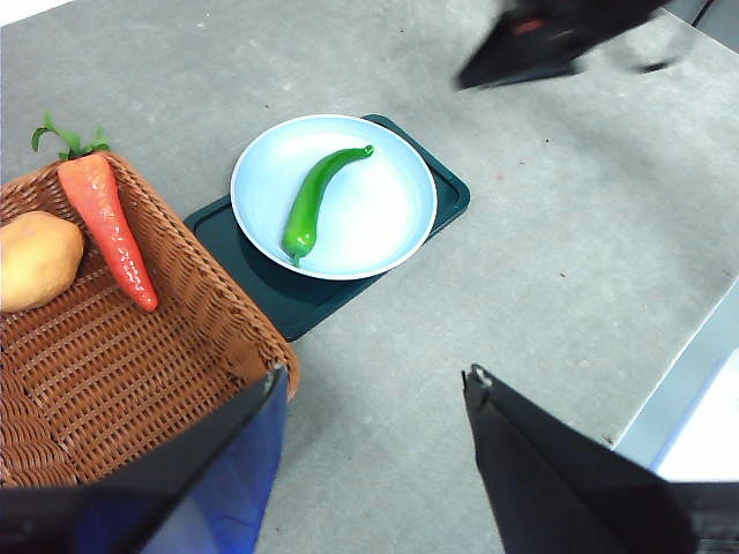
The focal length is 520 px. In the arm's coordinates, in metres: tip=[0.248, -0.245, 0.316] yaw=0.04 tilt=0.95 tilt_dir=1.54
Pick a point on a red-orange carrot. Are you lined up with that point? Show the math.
Red-orange carrot: pixel (110, 226)
Spot straight below the gripper: (340, 544)
Gap right in the picture ≈ -0.198 m
Gap up in the picture ≈ 0.224 m
Picture right, in the arm's axes = (cos(yaw), sin(yaw)) = (cos(0.04), sin(0.04)) = (0.999, 0.040)
Picture up, in the arm's axes = (-sin(yaw), cos(yaw)) = (-0.040, 0.999)
Move = gap right * picture right + gap up * picture up = -0.198 * (0.999, 0.040) + 0.224 * (-0.040, 0.999) = (-0.207, 0.216) m
New position = tip + move = (0.248, -0.245) + (-0.207, 0.216) = (0.041, -0.029) m
Length of the move = sqrt((-0.207)^2 + 0.216^2) = 0.299 m
Lined up (within 0.02 m)? 0.299 >= 0.02, so no
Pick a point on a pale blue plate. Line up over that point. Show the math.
Pale blue plate: pixel (381, 219)
Spot straight below the gripper: (340, 544)
Gap right in the picture ≈ 0.031 m
Gap up in the picture ≈ 0.296 m
Picture right, in the arm's axes = (cos(yaw), sin(yaw)) = (cos(0.04), sin(0.04)) = (0.999, 0.040)
Picture up, in the arm's axes = (-sin(yaw), cos(yaw)) = (-0.040, 0.999)
Move = gap right * picture right + gap up * picture up = 0.031 * (0.999, 0.040) + 0.296 * (-0.040, 0.999) = (0.019, 0.297) m
New position = tip + move = (0.248, -0.245) + (0.019, 0.297) = (0.267, 0.052) m
Length of the move = sqrt(0.019^2 + 0.297^2) = 0.298 m
Lined up before moving (within 0.02 m)? 0.298 >= 0.02, so no
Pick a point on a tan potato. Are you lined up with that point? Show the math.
Tan potato: pixel (36, 261)
Spot straight below the gripper: (340, 544)
Gap right in the picture ≈ -0.240 m
Gap up in the picture ≈ 0.182 m
Picture right, in the arm's axes = (cos(yaw), sin(yaw)) = (cos(0.04), sin(0.04)) = (0.999, 0.040)
Picture up, in the arm's axes = (-sin(yaw), cos(yaw)) = (-0.040, 0.999)
Move = gap right * picture right + gap up * picture up = -0.240 * (0.999, 0.040) + 0.182 * (-0.040, 0.999) = (-0.247, 0.172) m
New position = tip + move = (0.248, -0.245) + (-0.247, 0.172) = (0.001, -0.073) m
Length of the move = sqrt((-0.247)^2 + 0.172^2) = 0.301 m
Lined up (within 0.02 m)? 0.301 >= 0.02, so no
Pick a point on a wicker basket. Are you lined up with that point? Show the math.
Wicker basket: pixel (105, 381)
Spot straight below the gripper: (340, 544)
Gap right in the picture ≈ -0.190 m
Gap up in the picture ≈ 0.112 m
Picture right, in the arm's axes = (cos(yaw), sin(yaw)) = (cos(0.04), sin(0.04)) = (0.999, 0.040)
Picture up, in the arm's axes = (-sin(yaw), cos(yaw)) = (-0.040, 0.999)
Move = gap right * picture right + gap up * picture up = -0.190 * (0.999, 0.040) + 0.112 * (-0.040, 0.999) = (-0.194, 0.104) m
New position = tip + move = (0.248, -0.245) + (-0.194, 0.104) = (0.054, -0.141) m
Length of the move = sqrt((-0.194)^2 + 0.104^2) = 0.220 m
Lined up (within 0.02 m)? 0.220 >= 0.02, so no
